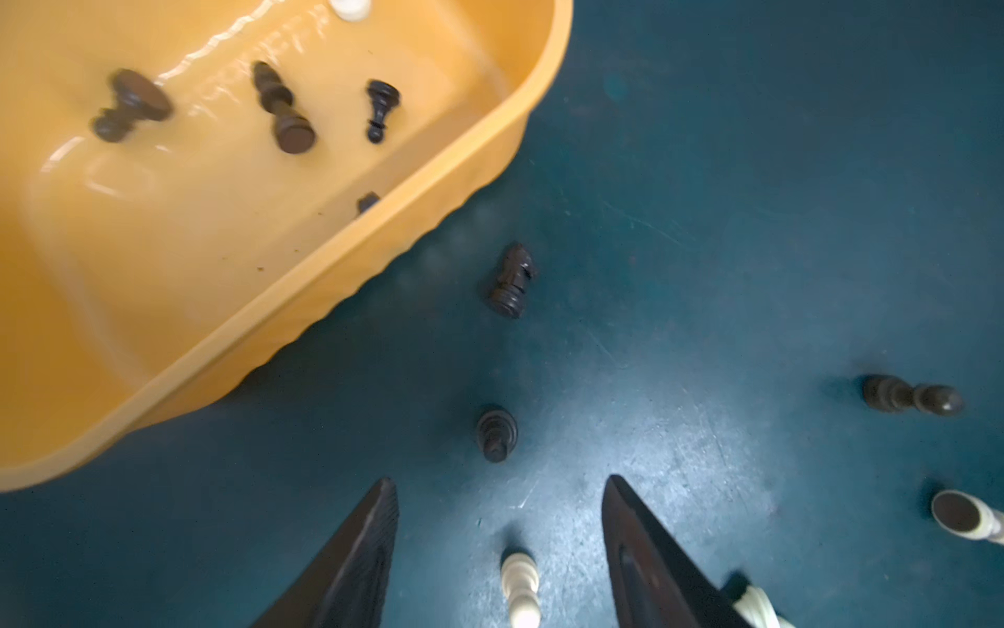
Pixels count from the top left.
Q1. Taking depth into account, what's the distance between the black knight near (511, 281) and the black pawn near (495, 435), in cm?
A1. 6 cm.

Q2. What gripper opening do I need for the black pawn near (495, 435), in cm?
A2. 2 cm.

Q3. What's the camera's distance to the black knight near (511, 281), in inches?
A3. 6 in.

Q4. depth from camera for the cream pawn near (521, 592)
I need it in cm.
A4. 13 cm.

